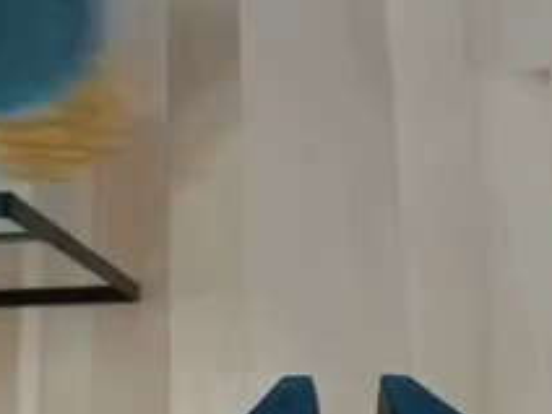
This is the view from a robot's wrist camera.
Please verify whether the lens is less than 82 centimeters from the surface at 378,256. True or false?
True
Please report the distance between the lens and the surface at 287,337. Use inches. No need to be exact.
~19 inches
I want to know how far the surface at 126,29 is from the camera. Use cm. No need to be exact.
~56 centimeters
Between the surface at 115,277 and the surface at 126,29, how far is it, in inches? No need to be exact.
~7 inches
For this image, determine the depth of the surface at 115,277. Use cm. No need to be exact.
~47 centimeters
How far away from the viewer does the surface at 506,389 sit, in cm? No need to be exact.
~46 centimeters
